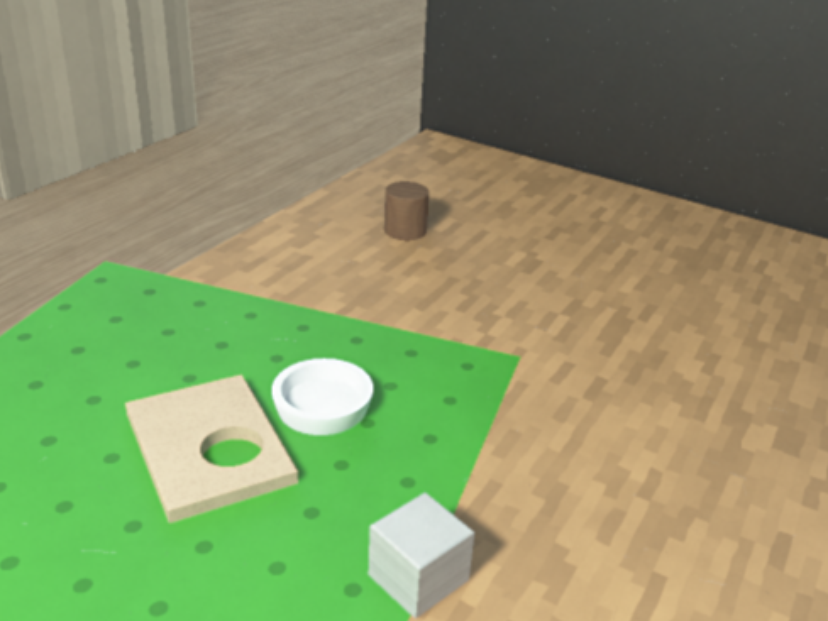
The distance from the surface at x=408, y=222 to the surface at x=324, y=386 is 209 millimetres.
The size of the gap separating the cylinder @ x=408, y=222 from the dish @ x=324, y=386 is 193 millimetres.
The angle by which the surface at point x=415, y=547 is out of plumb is 90°.
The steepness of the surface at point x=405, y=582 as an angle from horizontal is 90°.
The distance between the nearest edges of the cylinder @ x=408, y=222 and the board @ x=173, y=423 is 221 millimetres.
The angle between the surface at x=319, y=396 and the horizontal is 0°.
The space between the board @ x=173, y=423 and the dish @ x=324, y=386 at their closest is 8 millimetres.
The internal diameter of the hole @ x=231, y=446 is 33 millimetres.
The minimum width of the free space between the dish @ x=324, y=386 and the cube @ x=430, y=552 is 92 millimetres.
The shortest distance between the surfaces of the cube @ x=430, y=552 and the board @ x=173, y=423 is 73 millimetres.
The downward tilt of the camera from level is 32°.
